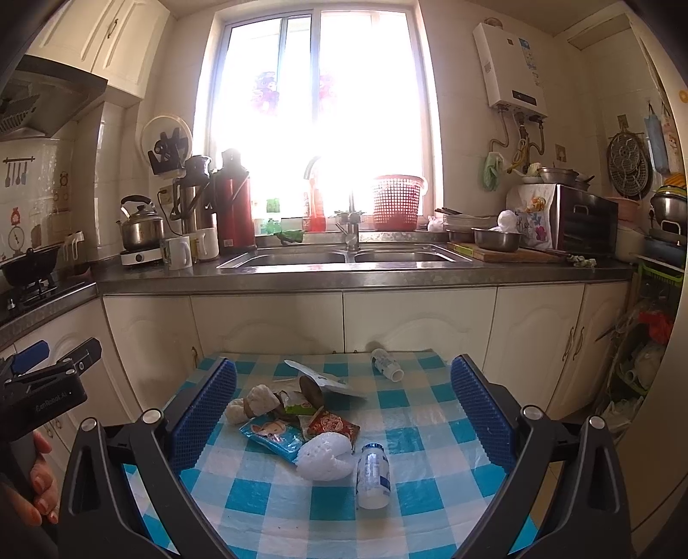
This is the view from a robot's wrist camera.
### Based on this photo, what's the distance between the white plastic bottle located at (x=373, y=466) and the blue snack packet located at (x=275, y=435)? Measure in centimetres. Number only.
16.8

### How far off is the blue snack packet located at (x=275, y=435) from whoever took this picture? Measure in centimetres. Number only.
35.8

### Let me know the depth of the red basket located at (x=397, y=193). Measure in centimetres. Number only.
98.1

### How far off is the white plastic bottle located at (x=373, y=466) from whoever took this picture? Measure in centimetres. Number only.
27.3

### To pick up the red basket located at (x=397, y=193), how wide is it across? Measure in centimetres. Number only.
18.4

